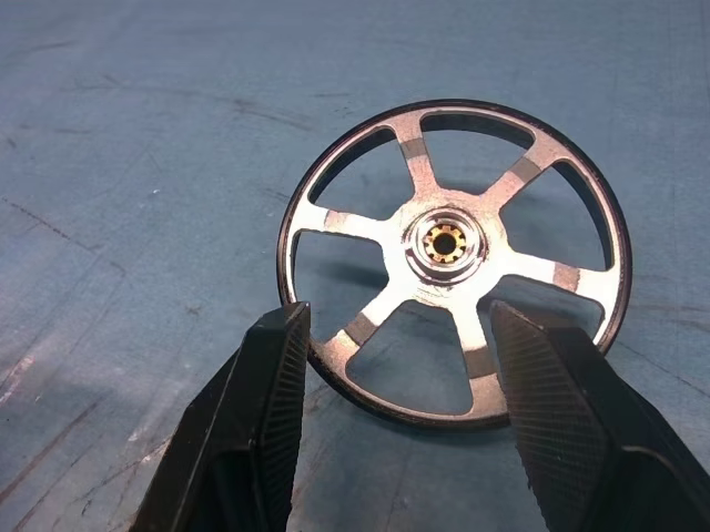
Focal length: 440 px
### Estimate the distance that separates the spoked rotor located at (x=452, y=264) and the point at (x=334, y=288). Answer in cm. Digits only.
4.6

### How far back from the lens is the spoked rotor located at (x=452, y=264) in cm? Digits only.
10.6

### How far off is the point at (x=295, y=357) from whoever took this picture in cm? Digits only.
8.9

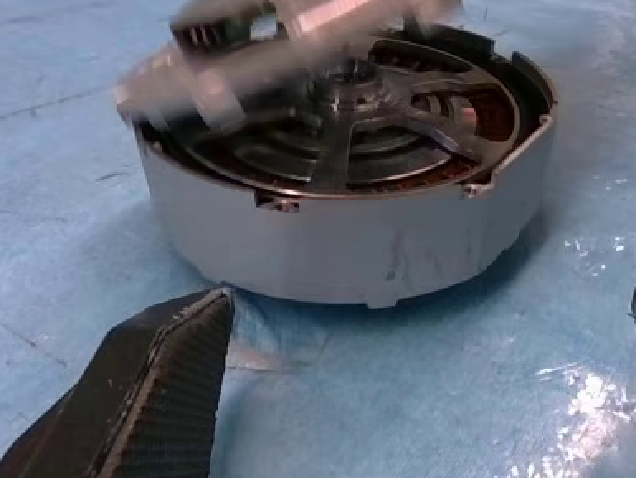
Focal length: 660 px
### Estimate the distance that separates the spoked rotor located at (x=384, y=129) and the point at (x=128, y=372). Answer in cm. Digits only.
8.0

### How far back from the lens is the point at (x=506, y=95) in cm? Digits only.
14.7

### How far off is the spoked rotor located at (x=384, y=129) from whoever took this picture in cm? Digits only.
13.7

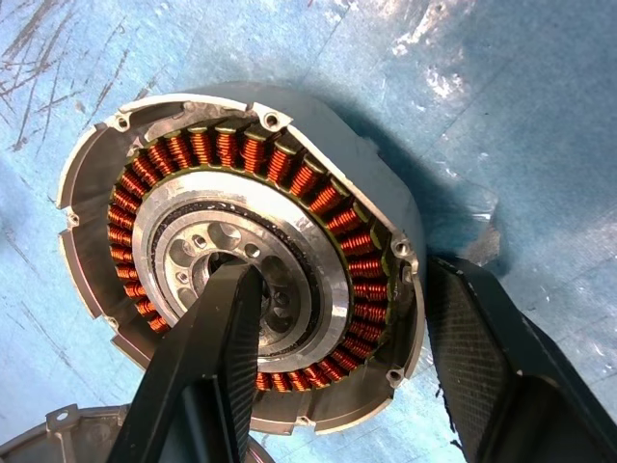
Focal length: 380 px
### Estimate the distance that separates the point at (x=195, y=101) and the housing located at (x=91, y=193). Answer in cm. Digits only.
4.2

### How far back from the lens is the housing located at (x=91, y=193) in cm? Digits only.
10.2

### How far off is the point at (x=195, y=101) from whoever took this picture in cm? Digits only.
8.5

